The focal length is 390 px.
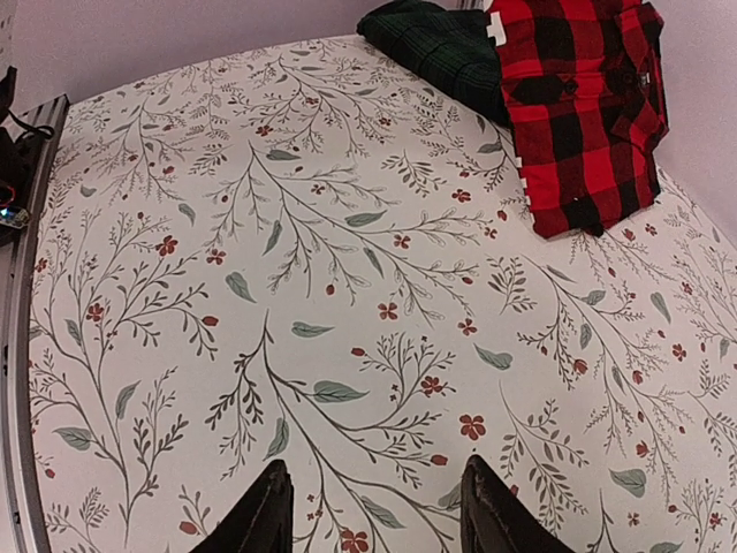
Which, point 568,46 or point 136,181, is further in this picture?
point 136,181

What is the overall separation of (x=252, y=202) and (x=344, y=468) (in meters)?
0.218

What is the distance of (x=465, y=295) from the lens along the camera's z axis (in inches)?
10.72

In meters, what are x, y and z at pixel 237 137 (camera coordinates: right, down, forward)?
(-0.134, -0.137, 0.366)

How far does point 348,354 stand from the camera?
0.790 ft

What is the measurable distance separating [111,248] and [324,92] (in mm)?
292

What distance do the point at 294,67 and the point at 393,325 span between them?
1.286 ft

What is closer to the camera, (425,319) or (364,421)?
(364,421)

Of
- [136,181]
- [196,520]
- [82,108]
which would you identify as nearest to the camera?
[196,520]

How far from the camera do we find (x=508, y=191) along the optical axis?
0.342 m

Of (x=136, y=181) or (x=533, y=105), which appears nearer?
(x=533, y=105)

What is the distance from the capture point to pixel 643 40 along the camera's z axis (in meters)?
0.271

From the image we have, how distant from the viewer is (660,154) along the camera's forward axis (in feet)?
1.386

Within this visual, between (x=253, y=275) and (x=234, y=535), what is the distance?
22.3cm

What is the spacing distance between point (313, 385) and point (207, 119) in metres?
0.319

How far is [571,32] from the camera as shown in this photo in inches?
10.46

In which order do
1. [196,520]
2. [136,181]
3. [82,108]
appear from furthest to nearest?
[82,108], [136,181], [196,520]

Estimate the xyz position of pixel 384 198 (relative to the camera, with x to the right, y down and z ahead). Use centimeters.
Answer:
(1.1, -6.3, 32.4)

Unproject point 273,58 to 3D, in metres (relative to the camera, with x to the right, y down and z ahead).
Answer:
(-0.136, -0.302, 0.483)

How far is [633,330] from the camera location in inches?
10.35

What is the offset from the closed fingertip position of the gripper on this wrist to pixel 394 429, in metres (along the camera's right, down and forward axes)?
(0.012, 0.037, 0.121)

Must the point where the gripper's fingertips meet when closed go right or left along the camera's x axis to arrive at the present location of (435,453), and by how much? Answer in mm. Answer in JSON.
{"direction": "right", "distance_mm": 36}

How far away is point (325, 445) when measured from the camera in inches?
8.11

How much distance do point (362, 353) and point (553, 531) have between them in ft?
0.538

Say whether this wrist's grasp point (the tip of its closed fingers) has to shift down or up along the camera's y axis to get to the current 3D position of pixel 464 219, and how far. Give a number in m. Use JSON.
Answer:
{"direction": "up", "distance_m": 0.097}

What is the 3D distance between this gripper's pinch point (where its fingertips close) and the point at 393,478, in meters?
0.121

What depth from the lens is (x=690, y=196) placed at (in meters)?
0.386
